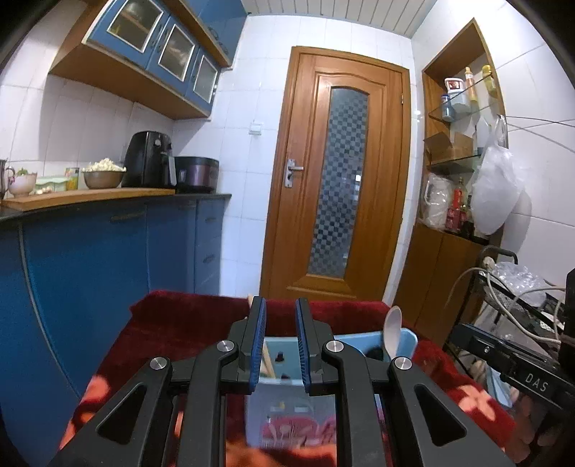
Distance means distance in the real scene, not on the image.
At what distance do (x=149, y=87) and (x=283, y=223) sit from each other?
1128 mm

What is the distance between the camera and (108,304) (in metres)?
0.493

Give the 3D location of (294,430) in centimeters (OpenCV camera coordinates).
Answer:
(1.1, 17.0, 15.1)

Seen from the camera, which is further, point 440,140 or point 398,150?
point 398,150

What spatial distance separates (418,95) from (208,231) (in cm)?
168.9

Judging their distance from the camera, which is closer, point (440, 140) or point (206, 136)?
point (440, 140)

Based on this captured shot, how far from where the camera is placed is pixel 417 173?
1.193 m

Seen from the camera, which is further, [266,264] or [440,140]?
[266,264]

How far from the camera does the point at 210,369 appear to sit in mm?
66

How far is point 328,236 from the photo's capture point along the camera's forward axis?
4.598 ft

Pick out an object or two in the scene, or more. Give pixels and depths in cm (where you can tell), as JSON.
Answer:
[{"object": "wooden door", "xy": [341, 172], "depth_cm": 130.3}, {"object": "holder", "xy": [406, 341], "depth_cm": 21.7}, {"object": "air fryer", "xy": [149, 160], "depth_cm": 81.5}, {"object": "white spoon", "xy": [392, 329], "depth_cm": 21.3}, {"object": "wire rack", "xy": [521, 298]}]

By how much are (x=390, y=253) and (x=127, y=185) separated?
156.9 centimetres

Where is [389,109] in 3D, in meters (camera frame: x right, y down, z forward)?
(0.709, -0.912, 1.149)

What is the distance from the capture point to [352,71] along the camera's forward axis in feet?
3.653

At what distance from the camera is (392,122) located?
3.834 feet

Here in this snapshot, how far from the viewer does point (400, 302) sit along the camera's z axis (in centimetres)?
119.3

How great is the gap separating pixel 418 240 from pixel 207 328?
1.194 metres

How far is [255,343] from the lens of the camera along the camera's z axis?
0.083 m
